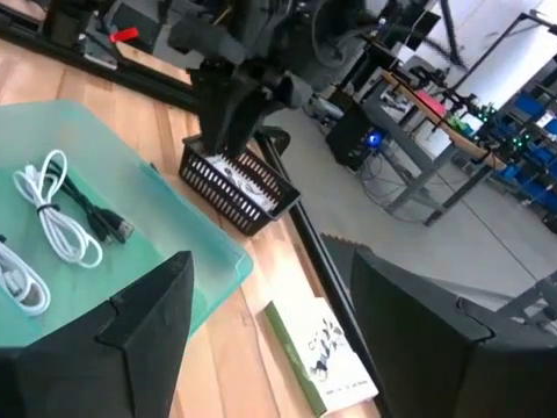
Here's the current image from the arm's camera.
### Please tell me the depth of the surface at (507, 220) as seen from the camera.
Somewhere near 499.7cm.

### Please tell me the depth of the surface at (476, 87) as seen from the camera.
Somewhere near 388.6cm.

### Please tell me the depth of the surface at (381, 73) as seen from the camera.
Somewhere near 370.7cm.

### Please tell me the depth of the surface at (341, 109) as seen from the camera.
Somewhere near 393.6cm.

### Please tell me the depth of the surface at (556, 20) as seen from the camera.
Somewhere near 370.1cm.

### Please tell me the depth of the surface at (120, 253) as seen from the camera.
Somewhere near 34.9cm.

